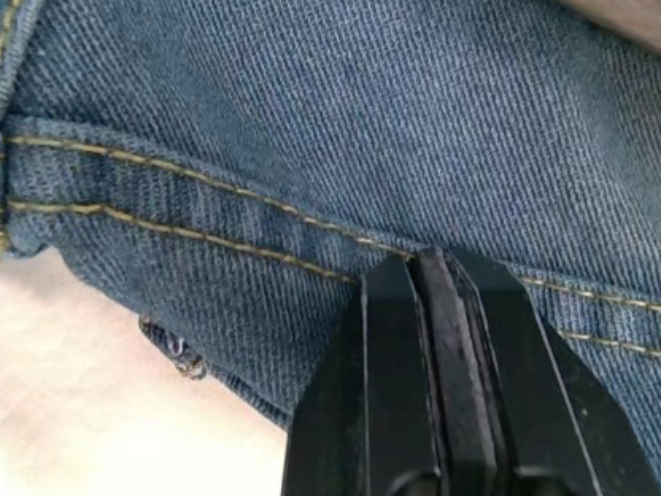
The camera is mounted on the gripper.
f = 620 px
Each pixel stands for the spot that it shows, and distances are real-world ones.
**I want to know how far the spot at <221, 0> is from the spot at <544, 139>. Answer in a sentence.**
Measured in 3D, the distance from the spot at <221, 0> to the spot at <544, 139> is 54 mm.

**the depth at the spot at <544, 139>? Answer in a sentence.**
Seen from the camera, the spot at <544, 139> lies at a depth of 96 mm.

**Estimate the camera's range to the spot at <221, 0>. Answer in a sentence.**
The spot at <221, 0> lies at roughly 92 mm from the camera.

